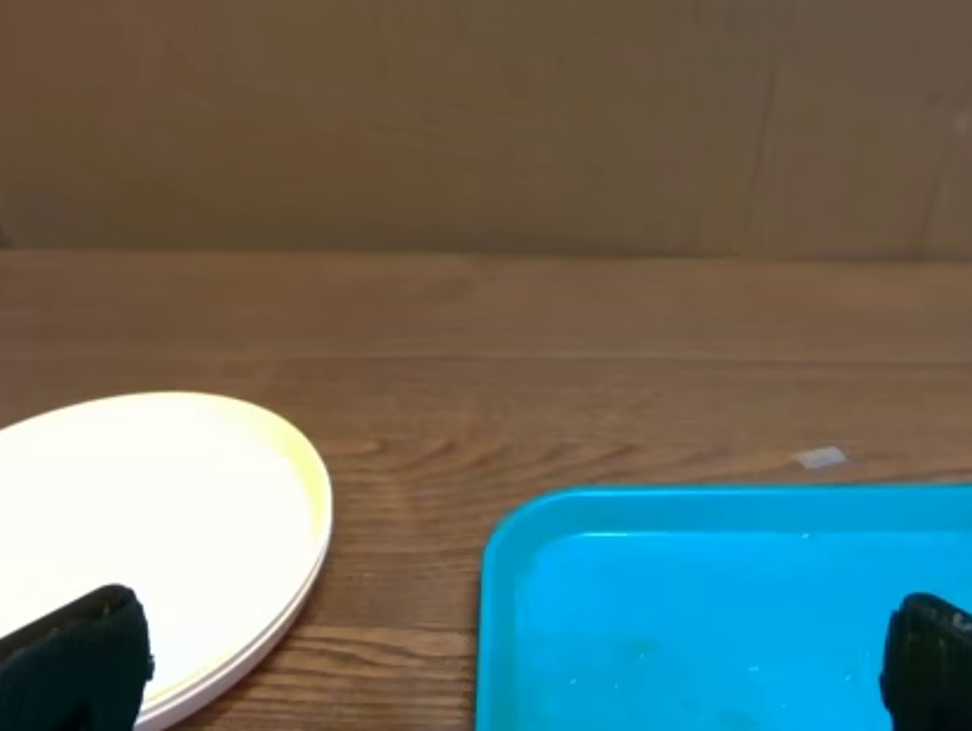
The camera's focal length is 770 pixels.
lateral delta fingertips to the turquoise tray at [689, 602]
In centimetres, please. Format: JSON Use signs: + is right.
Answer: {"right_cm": 6.9}
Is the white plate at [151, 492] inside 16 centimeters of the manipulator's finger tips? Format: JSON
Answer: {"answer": false}
